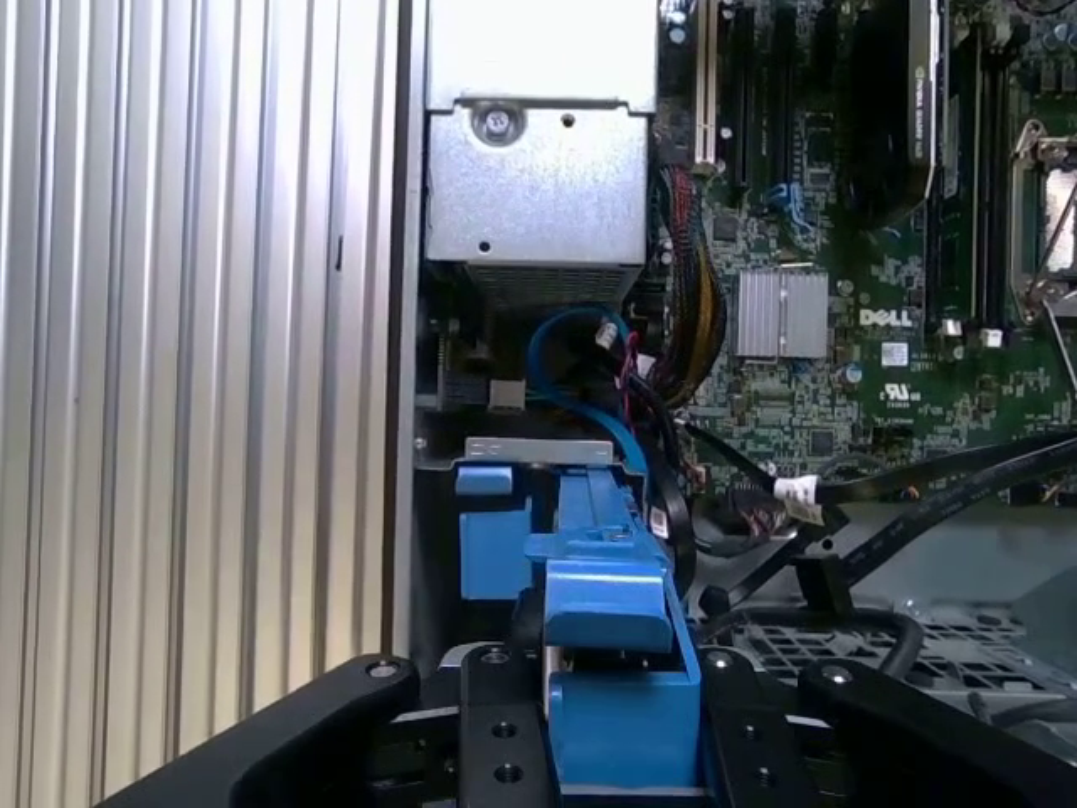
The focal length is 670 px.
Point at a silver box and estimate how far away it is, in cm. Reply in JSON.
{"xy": [783, 310], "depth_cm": 32.3}
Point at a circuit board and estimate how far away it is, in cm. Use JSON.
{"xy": [899, 394], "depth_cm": 32.9}
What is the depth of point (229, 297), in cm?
35.6
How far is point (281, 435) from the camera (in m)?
0.355
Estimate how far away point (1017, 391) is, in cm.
32.8
